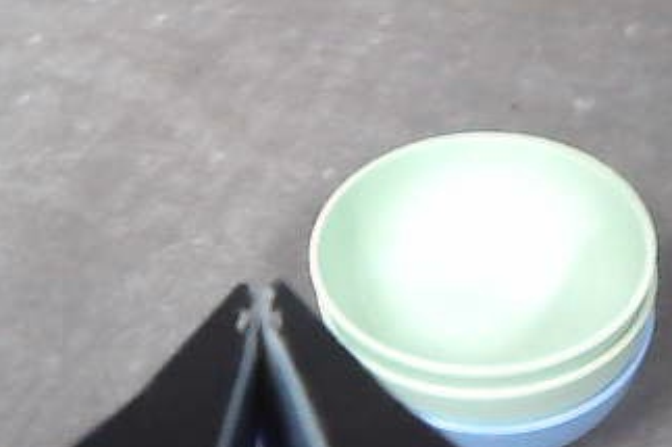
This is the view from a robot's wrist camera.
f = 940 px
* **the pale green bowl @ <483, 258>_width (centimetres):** 13.1
